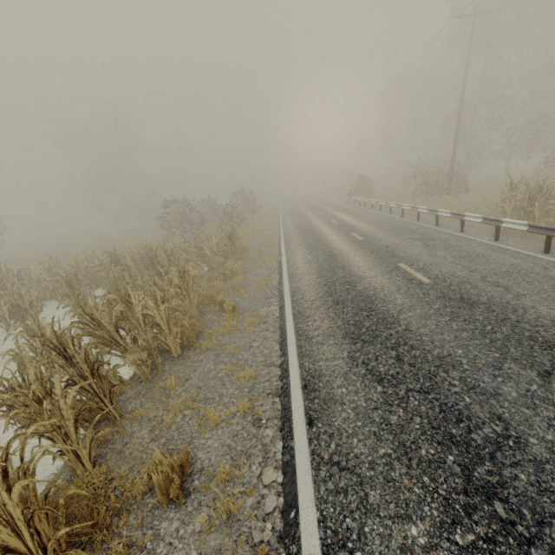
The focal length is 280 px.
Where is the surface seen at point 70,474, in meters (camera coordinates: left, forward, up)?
(2.80, 3.76, -2.67)

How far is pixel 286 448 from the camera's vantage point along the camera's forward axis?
348 centimetres

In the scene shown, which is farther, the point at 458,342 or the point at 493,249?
the point at 493,249

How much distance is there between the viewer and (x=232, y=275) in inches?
452

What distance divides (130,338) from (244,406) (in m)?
3.44

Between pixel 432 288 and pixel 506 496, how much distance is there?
4826 mm

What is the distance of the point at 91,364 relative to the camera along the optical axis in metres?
4.27

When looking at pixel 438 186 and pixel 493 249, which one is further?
pixel 438 186

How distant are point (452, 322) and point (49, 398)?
20.6ft

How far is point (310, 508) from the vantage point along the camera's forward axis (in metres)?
2.74

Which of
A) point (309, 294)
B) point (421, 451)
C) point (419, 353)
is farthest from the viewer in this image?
point (309, 294)

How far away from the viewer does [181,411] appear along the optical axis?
14.8ft

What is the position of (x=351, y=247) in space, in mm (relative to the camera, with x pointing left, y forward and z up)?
(-3094, 11578, 1248)

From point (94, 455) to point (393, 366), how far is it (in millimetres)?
4588

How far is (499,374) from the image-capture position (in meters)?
3.82

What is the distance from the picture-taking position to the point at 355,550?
236cm

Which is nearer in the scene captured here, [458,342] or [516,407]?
[516,407]

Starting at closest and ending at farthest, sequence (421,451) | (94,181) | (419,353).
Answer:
1. (421,451)
2. (419,353)
3. (94,181)

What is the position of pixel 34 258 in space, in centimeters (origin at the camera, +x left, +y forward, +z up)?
(2241, 2556, 172)

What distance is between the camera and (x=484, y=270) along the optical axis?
7234 millimetres
